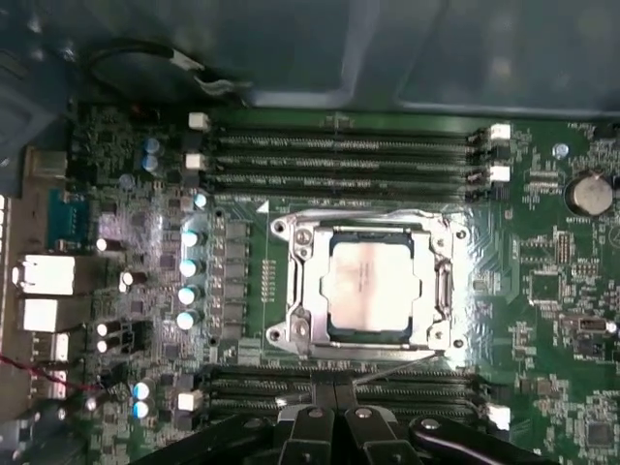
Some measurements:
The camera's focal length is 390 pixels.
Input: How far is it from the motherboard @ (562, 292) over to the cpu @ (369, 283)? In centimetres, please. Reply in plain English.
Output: Going straight from the motherboard @ (562, 292) to the cpu @ (369, 283) covers 10.2cm.
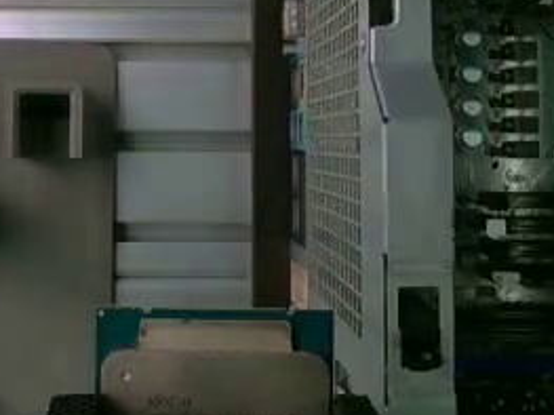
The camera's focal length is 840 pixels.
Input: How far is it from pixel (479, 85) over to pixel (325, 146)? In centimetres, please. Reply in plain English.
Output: Going straight from pixel (479, 85) to pixel (325, 146) covers 10.7cm.
